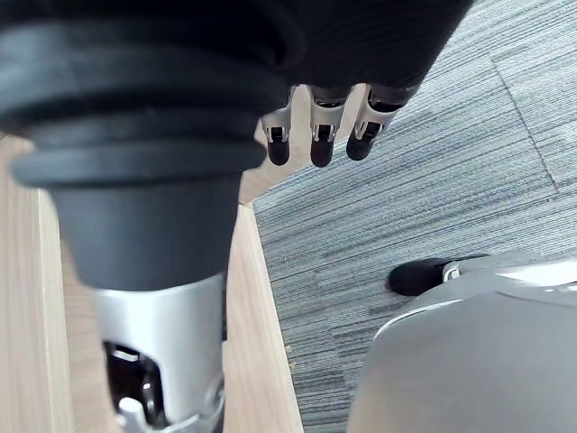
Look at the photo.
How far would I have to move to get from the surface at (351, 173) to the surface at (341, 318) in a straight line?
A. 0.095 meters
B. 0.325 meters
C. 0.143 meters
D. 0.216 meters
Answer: B.
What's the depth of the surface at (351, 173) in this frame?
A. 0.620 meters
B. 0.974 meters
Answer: A.
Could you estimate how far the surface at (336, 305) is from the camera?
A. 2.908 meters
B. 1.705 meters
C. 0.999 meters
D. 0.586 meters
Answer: D.
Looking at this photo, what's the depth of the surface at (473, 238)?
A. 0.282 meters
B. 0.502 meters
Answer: B.
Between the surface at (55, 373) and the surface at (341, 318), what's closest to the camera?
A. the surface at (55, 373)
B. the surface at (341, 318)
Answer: A.
